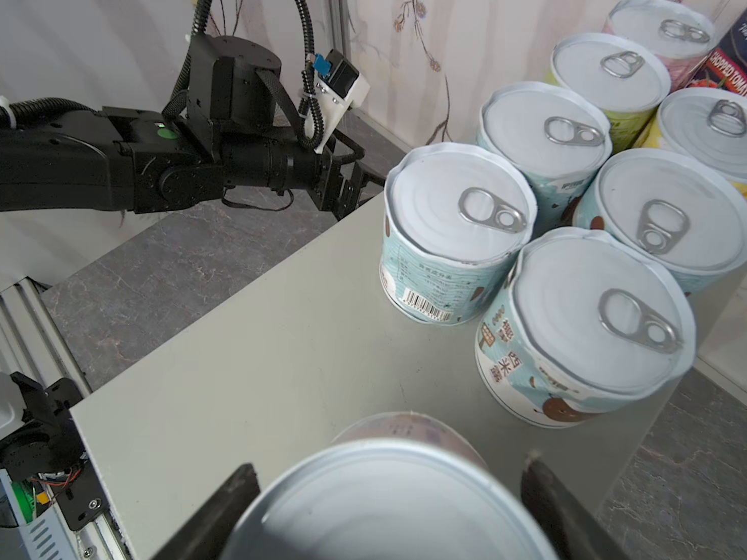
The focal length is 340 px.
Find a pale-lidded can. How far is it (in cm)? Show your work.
Location: (603, 66)
Edge pixels: (571, 36), (649, 118)
Span in the image = √((649 - 571)² + (118 - 36)²) = 113 px
True span ≈ 7.7 cm
Depth = focal length · true span / span in the image = 340 · 7.7 / 113 = 23.2 cm
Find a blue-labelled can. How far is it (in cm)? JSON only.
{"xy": [660, 200], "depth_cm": 17.1}
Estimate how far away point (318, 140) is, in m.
0.38
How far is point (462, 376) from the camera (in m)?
0.19
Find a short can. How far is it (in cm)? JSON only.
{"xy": [710, 124], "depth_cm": 20.0}
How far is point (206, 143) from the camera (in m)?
0.32
